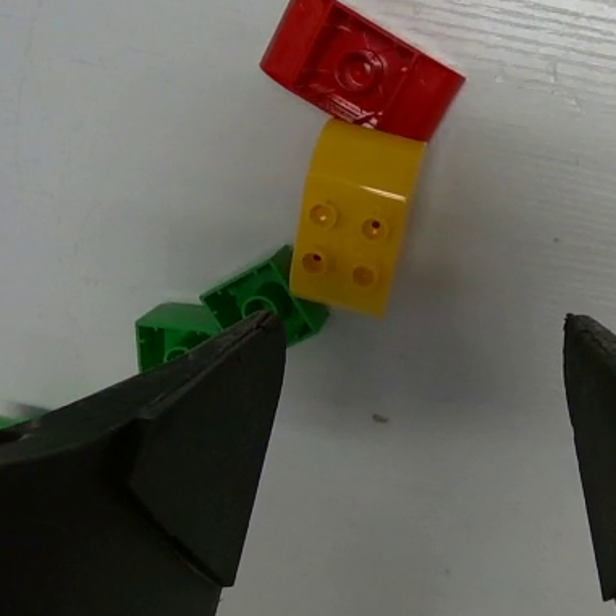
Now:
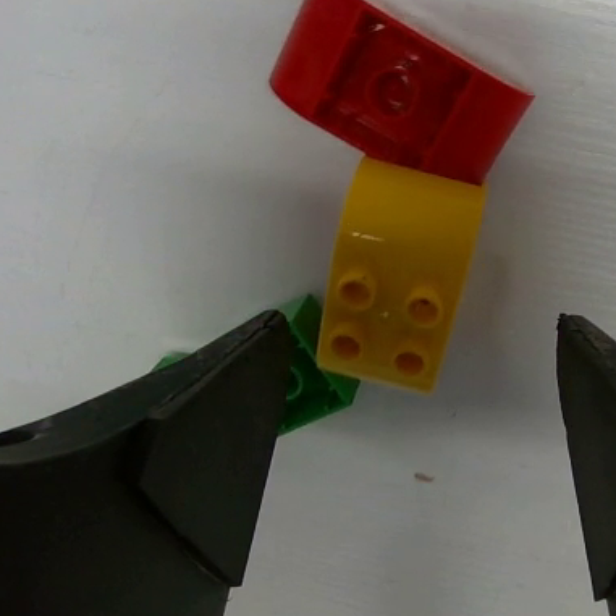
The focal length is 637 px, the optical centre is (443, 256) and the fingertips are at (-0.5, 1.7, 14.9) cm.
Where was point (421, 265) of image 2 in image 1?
[373, 197]
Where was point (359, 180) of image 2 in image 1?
[326, 135]
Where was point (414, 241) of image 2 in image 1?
[368, 177]
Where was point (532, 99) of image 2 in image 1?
[464, 80]
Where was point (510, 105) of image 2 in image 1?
[447, 83]
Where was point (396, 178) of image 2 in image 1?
[356, 133]
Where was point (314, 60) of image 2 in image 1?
[295, 44]
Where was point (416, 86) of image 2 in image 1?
[373, 66]
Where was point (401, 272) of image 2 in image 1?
[358, 203]
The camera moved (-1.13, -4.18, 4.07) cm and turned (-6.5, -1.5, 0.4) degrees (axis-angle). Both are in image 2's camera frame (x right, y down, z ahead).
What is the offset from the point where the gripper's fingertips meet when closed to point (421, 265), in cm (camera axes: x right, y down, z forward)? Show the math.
Same point in image 1: (373, 197)
Lens distortion: small
With the camera's turn undone = (373, 197) rotated by (6.5, 1.5, -0.4) degrees = (388, 124)
Parallax in y = 124 - 265 = -141 px
Pixels from centre = 124 - 256 = -132 px
Depth = (focal length * move down - pixels from centre * move ahead) / parallax = (637 * (-4.18) - (-132) * 4.07) / (-141) = (-2662.66 - (-537.24)) / (-141) = -2125.42 / (-141) = 15.1 cm
Right of the camera = (x - centre x) * depth / focal length = (421 - 443) * 15.1 / 637 = -0.5 cm
Down from the camera = (y - centre y) * depth / focal length = (265 - 256) * 15.1 / 637 = 0.2 cm
From the fingertips = (right, down, depth) - fingertips = (-0.5, 0.2, 15.1) - (-0.5, 1.7, 14.9) = (0.0, -1.5, 0.2) cm
Between the fingers? maybe
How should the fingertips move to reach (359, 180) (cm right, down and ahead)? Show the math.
Same point in image 1: (326, 135)
Lens distortion: small
With the camera's turn undone = (326, 135) rotated by (6.5, 1.5, -0.4) degrees = (339, 60)
Parallax in y = 60 - 180 = -120 px
Pixels from centre = 60 - 256 = -196 px
Depth = (focal length * move down - pixels from centre * move ahead) / parallax = (637 * (-4.18) - (-196) * 4.07) / (-120) = (-2662.66 - (-797.72)) / (-120) = -1864.94 / (-120) = 15.5 cm
Right of the camera = (x - centre x) * depth / focal length = (359 - 443) * 15.5 / 637 = -2.0 cm
Down from the camera = (y - centre y) * depth / focal length = (180 - 256) * 15.5 / 637 = -1.8 cm
From the fingertips = (right, down, depth) - fingertips = (-2.0, -1.8, 15.5) - (-0.5, 1.7, 14.9) = (-1.5, -3.5, 0.6) cm
Between the fingers? no
